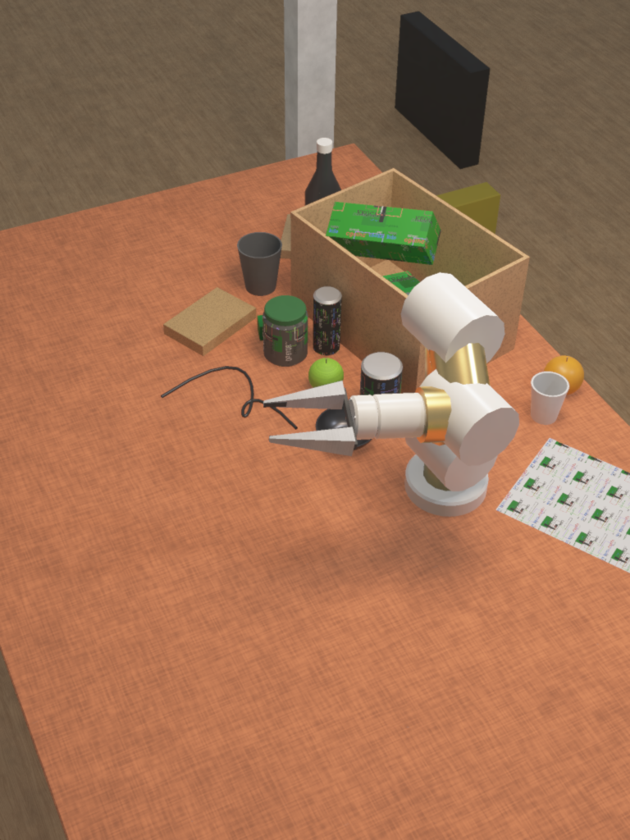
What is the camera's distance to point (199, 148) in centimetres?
461.0

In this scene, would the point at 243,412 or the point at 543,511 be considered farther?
the point at 243,412

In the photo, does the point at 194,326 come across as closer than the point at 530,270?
Yes

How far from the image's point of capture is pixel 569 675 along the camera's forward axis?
174.1 cm

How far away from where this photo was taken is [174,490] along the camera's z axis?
200.5 cm

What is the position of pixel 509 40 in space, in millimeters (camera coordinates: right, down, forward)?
(883, -1727, 5315)

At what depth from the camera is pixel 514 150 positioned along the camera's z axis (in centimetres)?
462.5

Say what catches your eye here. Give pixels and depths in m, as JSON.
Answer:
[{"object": "cup", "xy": [260, 262], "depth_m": 2.324}, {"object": "jar", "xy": [285, 330], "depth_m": 2.171}]

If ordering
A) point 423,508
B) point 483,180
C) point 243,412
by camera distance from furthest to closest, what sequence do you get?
point 483,180
point 243,412
point 423,508

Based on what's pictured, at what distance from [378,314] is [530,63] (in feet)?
11.236

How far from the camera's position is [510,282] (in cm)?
214.0

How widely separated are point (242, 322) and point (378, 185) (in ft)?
1.272

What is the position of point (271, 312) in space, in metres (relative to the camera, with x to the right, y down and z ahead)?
(-0.080, -0.201, 2.176)

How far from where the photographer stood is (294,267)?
90.96 inches

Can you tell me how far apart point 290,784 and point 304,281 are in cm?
103.8

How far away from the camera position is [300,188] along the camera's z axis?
2.692 meters

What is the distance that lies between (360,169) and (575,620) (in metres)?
1.336

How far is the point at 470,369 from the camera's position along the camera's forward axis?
169.3 cm
